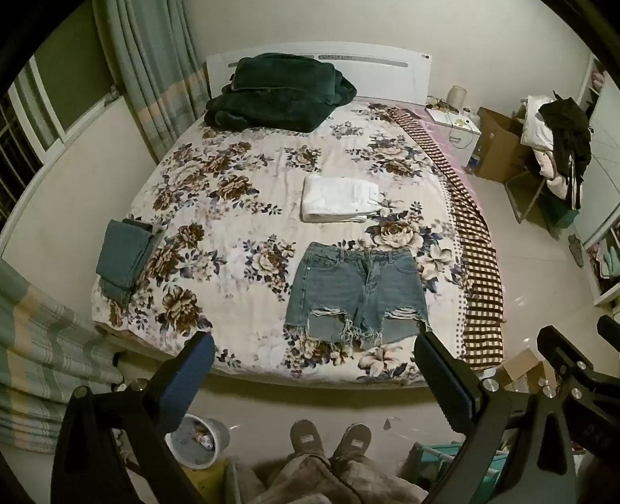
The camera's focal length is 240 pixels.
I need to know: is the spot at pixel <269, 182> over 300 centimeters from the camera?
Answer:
no
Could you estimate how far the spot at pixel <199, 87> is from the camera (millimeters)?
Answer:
around 1636 millimeters
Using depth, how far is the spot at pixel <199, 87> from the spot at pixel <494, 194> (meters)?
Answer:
around 2.875 meters
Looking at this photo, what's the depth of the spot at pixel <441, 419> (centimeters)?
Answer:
around 89.1 centimeters
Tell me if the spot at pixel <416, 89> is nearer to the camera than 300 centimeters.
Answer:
yes
